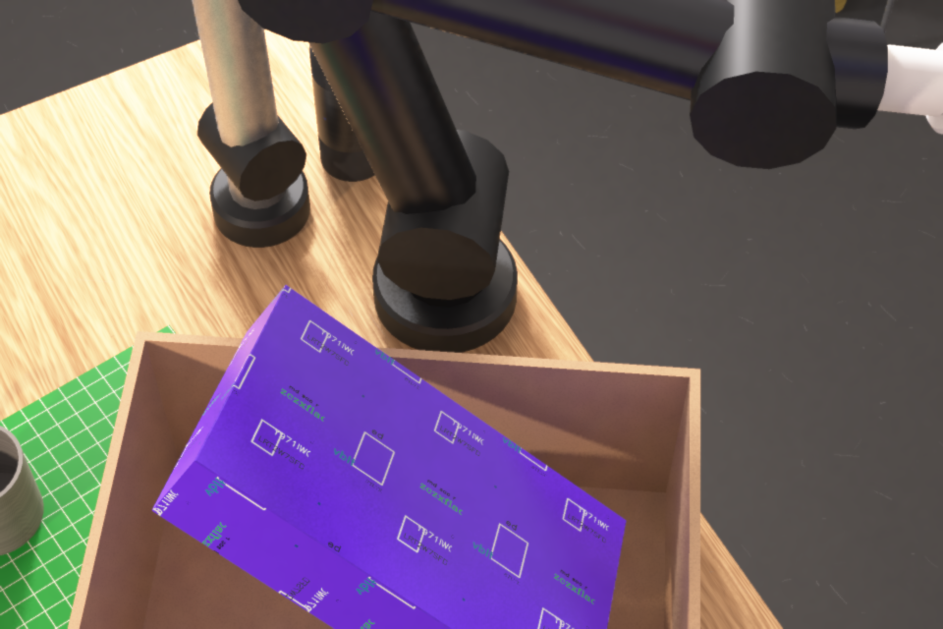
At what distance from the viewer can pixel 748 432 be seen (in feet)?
7.54

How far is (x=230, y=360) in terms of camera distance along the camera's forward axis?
1196 millimetres

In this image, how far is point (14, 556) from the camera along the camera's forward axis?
4.177 feet

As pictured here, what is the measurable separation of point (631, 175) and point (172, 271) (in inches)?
49.24

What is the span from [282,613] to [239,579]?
0.04m

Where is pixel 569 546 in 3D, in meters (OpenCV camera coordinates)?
(0.065, 0.155, 1.111)

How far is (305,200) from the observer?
1.44 metres

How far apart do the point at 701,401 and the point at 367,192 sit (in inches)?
38.23

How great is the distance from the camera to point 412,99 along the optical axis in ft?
3.88

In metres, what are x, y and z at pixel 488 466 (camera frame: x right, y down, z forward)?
(0.011, 0.101, 1.115)

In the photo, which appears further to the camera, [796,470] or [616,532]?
[796,470]

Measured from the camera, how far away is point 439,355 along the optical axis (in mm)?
1177

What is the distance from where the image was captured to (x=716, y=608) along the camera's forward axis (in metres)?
1.25

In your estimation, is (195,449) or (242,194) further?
(242,194)

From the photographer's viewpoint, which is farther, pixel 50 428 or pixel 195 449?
pixel 50 428

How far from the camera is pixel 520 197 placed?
2536 mm

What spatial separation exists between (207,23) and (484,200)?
0.25 m
